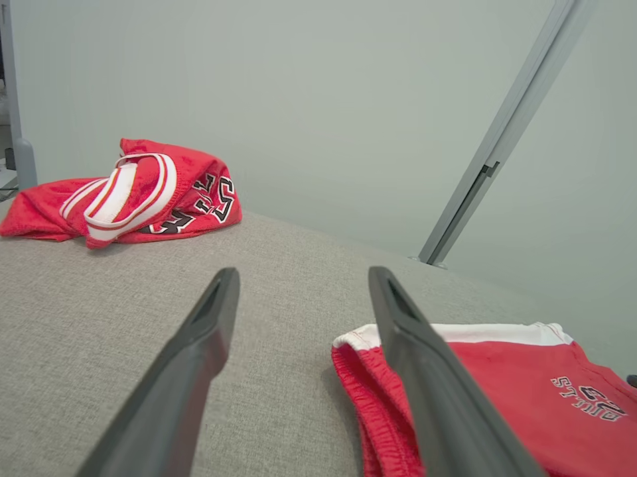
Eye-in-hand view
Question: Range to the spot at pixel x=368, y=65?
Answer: 586 mm

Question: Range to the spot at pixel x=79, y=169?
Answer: 717 mm

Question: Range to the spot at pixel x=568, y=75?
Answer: 578 mm

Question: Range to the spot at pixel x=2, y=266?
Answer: 240 mm

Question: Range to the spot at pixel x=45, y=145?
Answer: 701 mm

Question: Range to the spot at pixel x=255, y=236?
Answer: 388 mm

